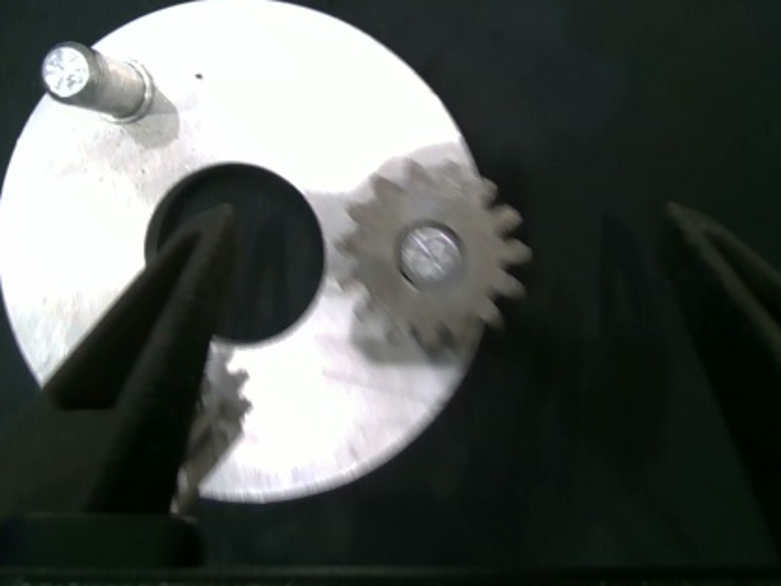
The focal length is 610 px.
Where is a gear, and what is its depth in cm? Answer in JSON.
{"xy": [430, 249], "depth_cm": 13.5}
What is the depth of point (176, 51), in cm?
16.5
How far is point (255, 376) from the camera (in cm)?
16.8
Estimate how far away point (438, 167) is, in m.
0.158
